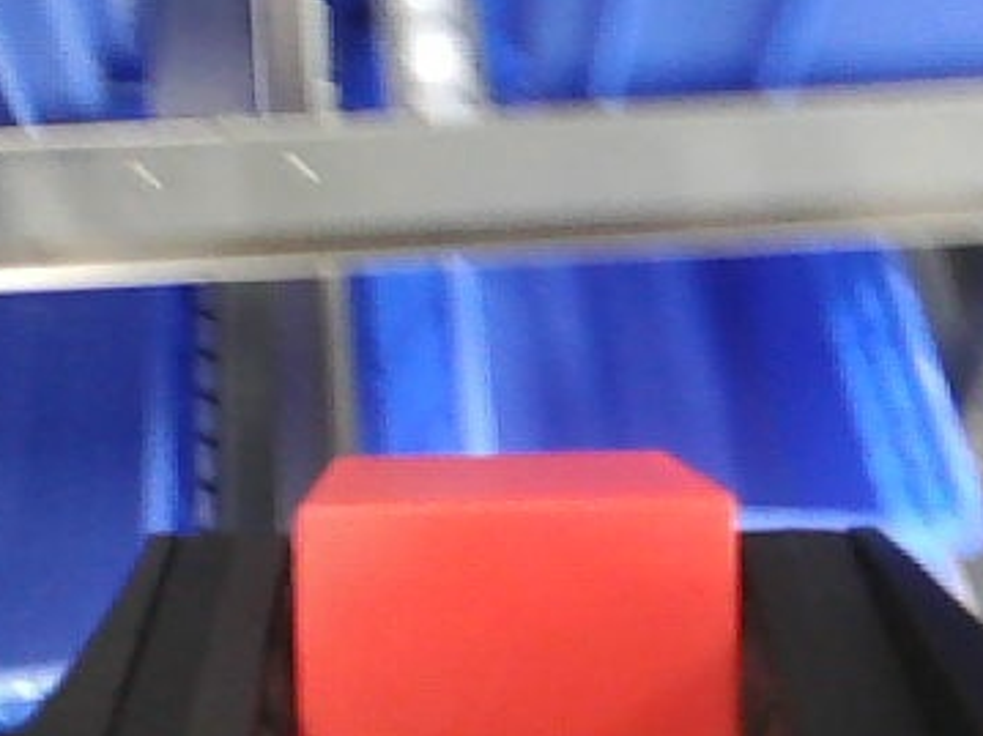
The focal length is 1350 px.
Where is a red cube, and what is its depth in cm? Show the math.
Position in the image: (516, 622)
Endpoints: (300, 704), (738, 693)
Apparent span = √((738 − 300)² + (704 − 693)²) = 438 px
Real span ≈ 3.4 cm
Distance from the camera = focal length × real span / apparent span = 1350 × 3.4 / 438 = 10.5 cm
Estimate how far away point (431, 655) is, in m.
0.103
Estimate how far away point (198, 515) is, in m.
0.886
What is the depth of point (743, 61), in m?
0.519
